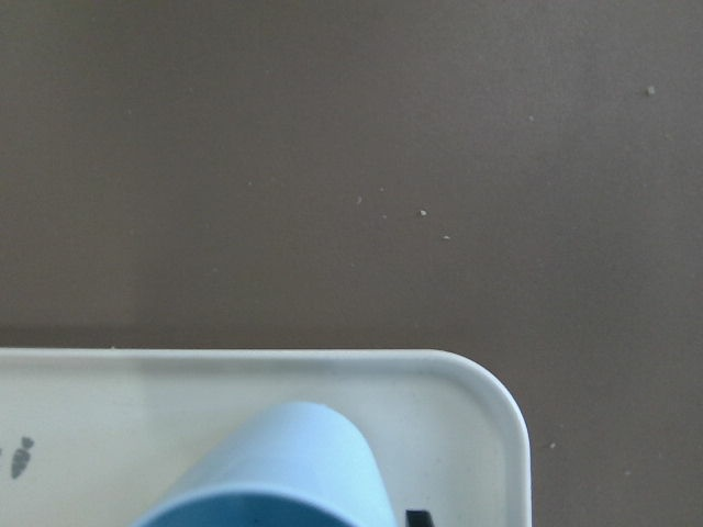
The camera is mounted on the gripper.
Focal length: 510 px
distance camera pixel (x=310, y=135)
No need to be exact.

20 cm

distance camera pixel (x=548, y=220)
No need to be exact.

19 cm

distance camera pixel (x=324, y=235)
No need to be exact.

20 cm

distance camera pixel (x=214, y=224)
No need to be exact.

20 cm

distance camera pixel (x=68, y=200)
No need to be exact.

21 cm

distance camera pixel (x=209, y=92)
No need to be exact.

21 cm

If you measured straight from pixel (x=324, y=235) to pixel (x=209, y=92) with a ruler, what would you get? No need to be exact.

8 cm

